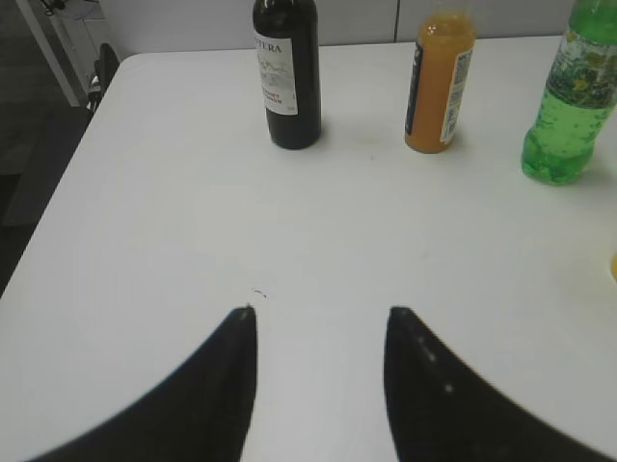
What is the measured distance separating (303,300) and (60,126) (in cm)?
39.1

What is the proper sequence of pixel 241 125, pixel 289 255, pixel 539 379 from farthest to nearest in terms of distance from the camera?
pixel 241 125 > pixel 289 255 > pixel 539 379

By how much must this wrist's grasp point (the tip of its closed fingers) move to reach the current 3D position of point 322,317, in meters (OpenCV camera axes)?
(0.007, 0.049, 0.267)

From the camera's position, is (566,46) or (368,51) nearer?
(566,46)

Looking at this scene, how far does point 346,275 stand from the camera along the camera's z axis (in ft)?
1.353

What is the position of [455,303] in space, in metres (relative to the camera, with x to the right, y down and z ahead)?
(0.118, 0.071, 0.389)

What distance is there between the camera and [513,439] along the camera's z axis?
66 mm

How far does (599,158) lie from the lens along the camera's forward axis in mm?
499

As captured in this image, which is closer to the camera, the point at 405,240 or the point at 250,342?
the point at 250,342

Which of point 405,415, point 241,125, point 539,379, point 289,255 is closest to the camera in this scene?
point 405,415

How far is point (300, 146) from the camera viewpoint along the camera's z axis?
0.524 meters

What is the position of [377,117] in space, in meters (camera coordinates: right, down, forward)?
(0.078, -0.118, 0.560)

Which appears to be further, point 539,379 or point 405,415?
point 539,379

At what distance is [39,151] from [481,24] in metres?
0.579

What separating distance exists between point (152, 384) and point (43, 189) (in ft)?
0.889

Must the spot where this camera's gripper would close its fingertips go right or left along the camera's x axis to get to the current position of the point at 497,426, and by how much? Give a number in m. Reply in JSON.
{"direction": "right", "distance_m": 0.025}

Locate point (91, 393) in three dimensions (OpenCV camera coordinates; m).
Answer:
(-0.161, 0.128, 0.348)

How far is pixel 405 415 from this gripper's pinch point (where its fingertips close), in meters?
0.029

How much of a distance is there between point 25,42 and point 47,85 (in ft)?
1.349

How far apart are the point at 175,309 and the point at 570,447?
36.4cm

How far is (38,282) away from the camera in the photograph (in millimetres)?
412

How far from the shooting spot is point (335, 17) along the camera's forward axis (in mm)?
636

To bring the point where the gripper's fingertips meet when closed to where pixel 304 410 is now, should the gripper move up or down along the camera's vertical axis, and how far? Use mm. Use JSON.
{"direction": "down", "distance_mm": 105}

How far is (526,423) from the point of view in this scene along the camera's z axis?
7.1 centimetres

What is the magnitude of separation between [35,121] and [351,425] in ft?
6.191

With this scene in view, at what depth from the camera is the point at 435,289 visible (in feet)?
1.311

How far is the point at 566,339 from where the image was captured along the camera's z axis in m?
0.364
